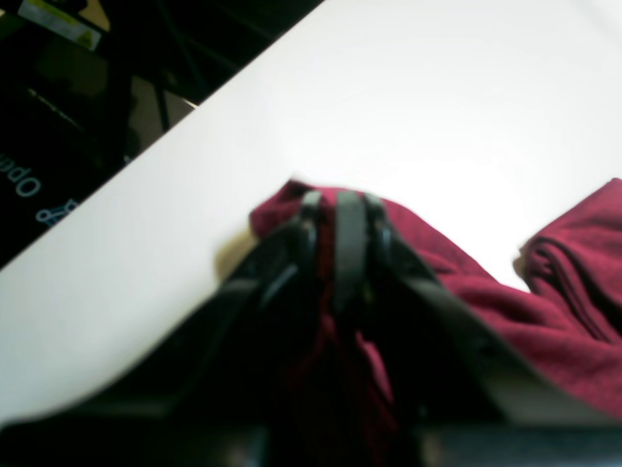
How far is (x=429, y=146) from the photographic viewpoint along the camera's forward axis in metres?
0.201

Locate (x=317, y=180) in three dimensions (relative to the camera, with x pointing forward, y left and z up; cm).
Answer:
(18.9, -0.4, 2.8)

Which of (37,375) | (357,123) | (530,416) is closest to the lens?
(530,416)

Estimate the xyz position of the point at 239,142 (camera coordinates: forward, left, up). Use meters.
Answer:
(0.198, 0.039, 0.050)

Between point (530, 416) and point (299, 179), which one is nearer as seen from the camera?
point (530, 416)

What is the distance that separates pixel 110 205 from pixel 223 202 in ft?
0.178

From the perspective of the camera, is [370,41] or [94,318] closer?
[94,318]

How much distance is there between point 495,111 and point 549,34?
0.100m

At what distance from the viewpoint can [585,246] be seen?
17.0cm

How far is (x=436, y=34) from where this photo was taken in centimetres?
24.4

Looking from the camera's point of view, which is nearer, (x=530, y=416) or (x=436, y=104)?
(x=530, y=416)

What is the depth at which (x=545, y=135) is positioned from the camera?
20.8 centimetres

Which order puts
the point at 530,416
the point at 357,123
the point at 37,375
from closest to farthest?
the point at 530,416
the point at 37,375
the point at 357,123

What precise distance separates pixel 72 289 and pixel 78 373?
37 mm

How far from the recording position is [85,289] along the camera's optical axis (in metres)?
0.161

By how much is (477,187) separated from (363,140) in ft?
0.228

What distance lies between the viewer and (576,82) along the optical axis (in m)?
0.229

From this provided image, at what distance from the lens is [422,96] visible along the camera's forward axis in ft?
0.714

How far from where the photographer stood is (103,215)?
0.580 ft

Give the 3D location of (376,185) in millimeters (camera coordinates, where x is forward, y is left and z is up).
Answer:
(189, -35, 26)

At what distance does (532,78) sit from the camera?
229 mm

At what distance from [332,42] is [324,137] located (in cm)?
8.0

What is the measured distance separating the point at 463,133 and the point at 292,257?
0.163m
